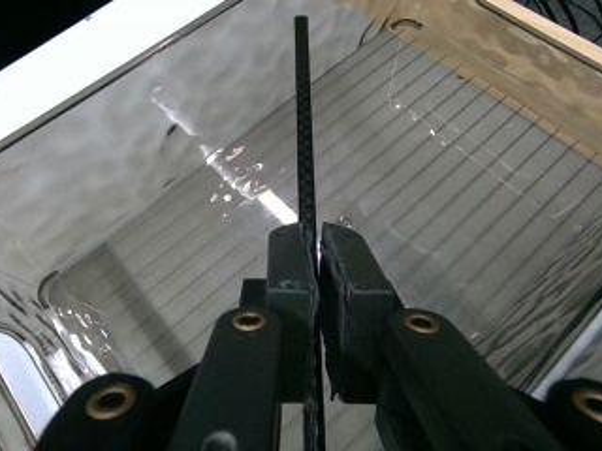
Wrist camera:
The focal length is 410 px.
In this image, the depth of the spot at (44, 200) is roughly 6.0 in.
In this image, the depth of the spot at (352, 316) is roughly 2.9 in.
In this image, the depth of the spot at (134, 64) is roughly 5.6 in.
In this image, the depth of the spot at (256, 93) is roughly 8.0 in.
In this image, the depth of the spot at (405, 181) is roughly 8.0 in.
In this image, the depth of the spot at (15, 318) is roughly 5.8 in.
